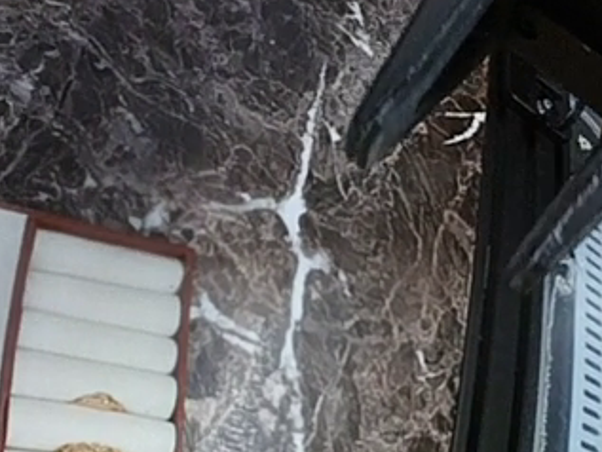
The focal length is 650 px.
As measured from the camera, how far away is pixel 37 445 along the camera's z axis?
0.600 feet

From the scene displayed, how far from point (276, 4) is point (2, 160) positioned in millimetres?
185

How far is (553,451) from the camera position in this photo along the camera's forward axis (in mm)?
327

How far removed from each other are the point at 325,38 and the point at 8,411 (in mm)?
267

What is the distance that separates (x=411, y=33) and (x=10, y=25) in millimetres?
215

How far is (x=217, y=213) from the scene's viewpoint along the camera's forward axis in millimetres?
280

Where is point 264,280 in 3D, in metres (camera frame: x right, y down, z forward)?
(-0.015, 0.023, 0.279)

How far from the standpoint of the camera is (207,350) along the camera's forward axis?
0.824 ft

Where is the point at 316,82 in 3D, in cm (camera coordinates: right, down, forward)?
(0.8, -7.7, 34.5)

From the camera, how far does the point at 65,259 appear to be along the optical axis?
21.3 centimetres

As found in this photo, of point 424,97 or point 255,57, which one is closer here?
point 424,97

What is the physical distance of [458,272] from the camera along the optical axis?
1.130ft

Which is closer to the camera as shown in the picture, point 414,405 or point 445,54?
point 445,54

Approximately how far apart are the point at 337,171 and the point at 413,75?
210mm

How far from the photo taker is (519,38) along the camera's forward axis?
0.168m

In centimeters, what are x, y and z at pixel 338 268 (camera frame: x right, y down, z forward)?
(1.8, 2.0, 30.2)

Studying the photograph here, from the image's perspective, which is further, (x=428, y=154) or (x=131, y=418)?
(x=428, y=154)

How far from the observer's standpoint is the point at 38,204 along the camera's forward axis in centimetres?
23.9

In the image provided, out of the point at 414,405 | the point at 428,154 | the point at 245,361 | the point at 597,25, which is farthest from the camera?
the point at 428,154

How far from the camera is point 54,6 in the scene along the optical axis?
0.279 meters

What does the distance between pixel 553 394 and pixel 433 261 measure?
0.350 ft

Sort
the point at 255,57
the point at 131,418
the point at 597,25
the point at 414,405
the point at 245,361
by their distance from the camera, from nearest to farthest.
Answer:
the point at 597,25 → the point at 131,418 → the point at 245,361 → the point at 414,405 → the point at 255,57

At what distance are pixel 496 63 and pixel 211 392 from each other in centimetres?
33.2
